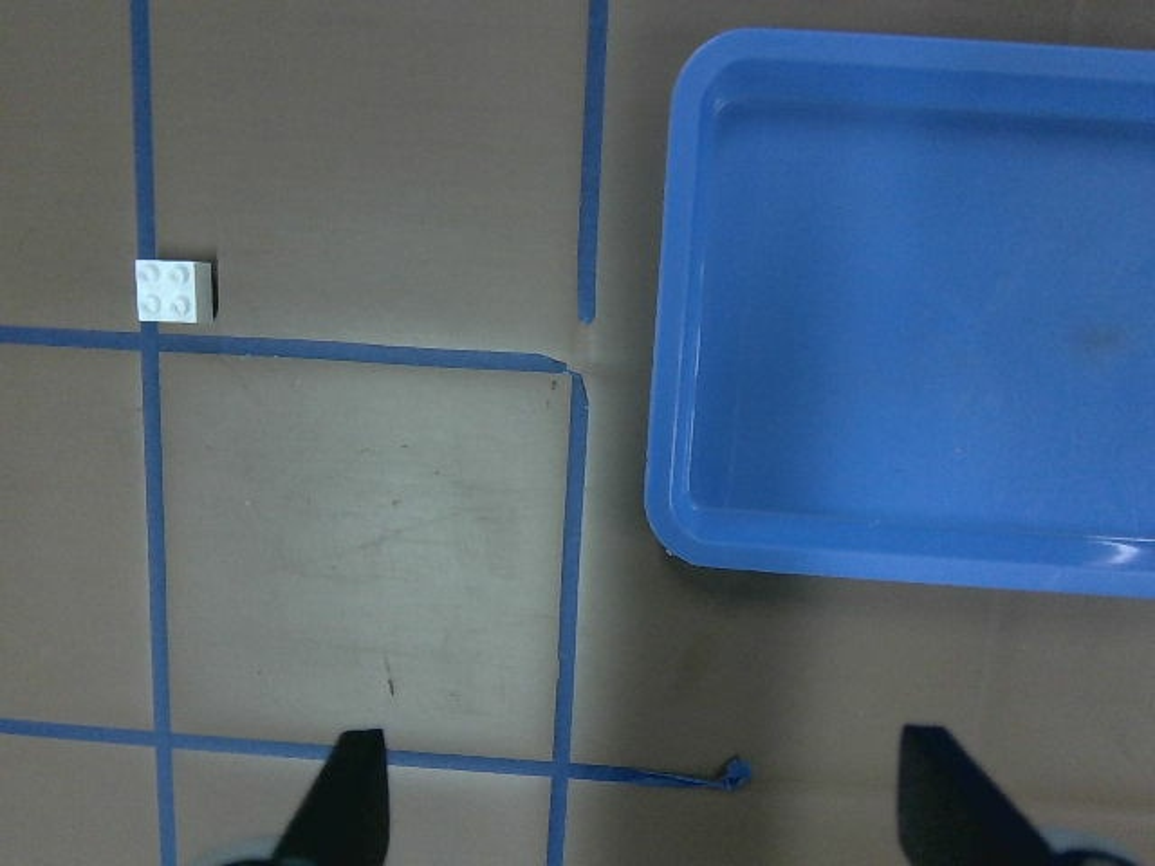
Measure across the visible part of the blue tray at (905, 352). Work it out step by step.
Real size ≈ 26.7 cm
Edge pixels: (897, 579), (931, 40)
Size in pixels = √((931 - 897)² + (579 - 40)²) = 540 px
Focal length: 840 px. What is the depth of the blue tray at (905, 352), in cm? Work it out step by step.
Depth = focal length × real size / size in pixels = 840 × 26.7 / 540 = 41.5 cm
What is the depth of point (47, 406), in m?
0.479
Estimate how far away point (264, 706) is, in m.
0.503
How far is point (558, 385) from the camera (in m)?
0.464
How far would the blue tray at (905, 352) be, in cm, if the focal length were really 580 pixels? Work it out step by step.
Depth = focal length × real size / size in pixels = 580 × 26.7 / 540 = 28.7 cm
